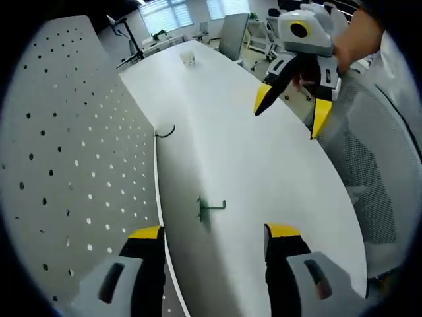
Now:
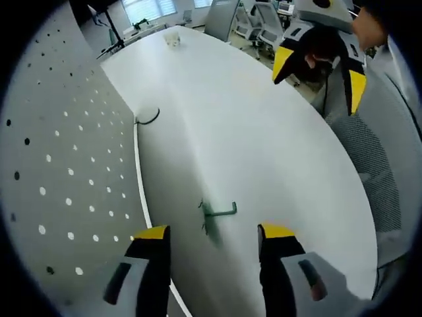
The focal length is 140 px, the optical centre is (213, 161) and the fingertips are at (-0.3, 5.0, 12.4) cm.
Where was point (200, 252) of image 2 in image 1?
[194, 236]
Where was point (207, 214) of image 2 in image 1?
[202, 207]
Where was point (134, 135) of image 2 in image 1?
[154, 145]
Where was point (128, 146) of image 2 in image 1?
[149, 154]
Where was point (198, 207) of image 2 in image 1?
[196, 201]
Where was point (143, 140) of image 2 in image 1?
[161, 151]
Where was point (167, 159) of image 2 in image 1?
[179, 166]
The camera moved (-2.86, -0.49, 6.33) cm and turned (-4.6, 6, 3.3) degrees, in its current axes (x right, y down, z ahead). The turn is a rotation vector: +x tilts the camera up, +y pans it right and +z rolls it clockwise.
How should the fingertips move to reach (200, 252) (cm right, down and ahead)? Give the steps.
In image 1: (194, 236)
Lens distortion: too large to triangulate
Estimated depth ≈ 14.7 cm
Right of the camera ≈ -1.6 cm
Down from the camera ≈ 11.4 cm
From the fingertips = (right, down, depth) − fingertips = (-1.6, 11.4, 14.7) − (-0.3, 5.0, 12.4) = (-1.3, 6.4, 2.3) cm
Between the fingers? no
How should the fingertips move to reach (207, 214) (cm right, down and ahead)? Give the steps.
In image 1: (202, 207)
Lens distortion: small
With the camera's turn undone = (202, 207) rotated by (4.6, -6, -3.3) degrees = (190, 196)
Parallax in y = 196 − 214 = -18 px
Pixels from centre = 196 − 161 = 35 px
Depth = (focal length × move down − pixels from centre × move ahead) ÷ parallax = (140 × (-0.49) − 35 × 6.33) ÷ (-18) = (-68.6 − 221.55) ÷ (-18) = -290.15 ÷ (-18) = 16.1 cm
Right of the camera ≈ -0.6 cm
Down from the camera ≈ 6.6 cm
From the fingertips = (right, down, depth) − fingertips = (-0.6, 6.6, 16.1) − (-0.3, 5.0, 12.4) = (-0.3, 1.6, 3.7) cm
Between the fingers? no
